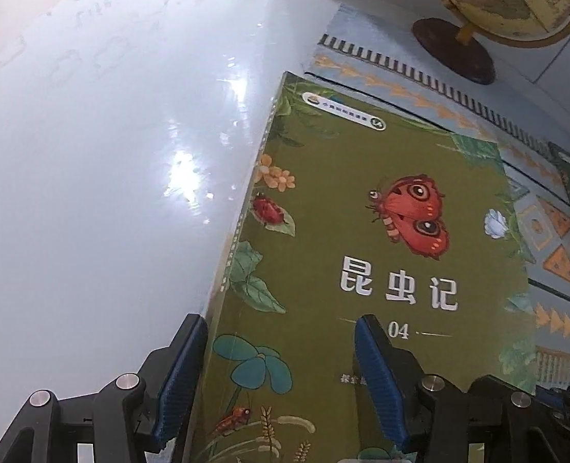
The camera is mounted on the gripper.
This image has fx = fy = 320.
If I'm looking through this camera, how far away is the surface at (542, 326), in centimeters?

20.3 centimeters.

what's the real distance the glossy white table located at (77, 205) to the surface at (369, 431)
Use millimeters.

221 millimeters.

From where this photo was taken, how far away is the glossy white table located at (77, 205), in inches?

7.3 inches.

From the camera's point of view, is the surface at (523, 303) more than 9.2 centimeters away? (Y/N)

Y.

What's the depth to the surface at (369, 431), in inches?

4.3 inches.

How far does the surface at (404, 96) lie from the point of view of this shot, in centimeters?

28.0 centimeters.

